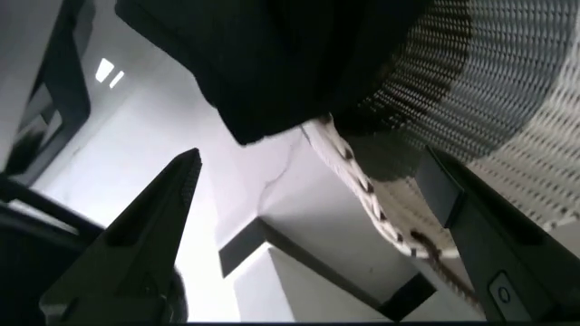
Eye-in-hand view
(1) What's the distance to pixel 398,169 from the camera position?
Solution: 18.1in.
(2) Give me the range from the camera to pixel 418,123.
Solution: 23.6in.
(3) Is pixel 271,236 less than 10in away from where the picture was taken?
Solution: No.
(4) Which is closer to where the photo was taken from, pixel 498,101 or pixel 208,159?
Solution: Pixel 498,101.
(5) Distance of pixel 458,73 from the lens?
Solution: 23.3in.
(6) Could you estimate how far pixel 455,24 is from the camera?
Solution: 21.6in.
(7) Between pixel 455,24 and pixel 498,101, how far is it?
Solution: 6.5in.
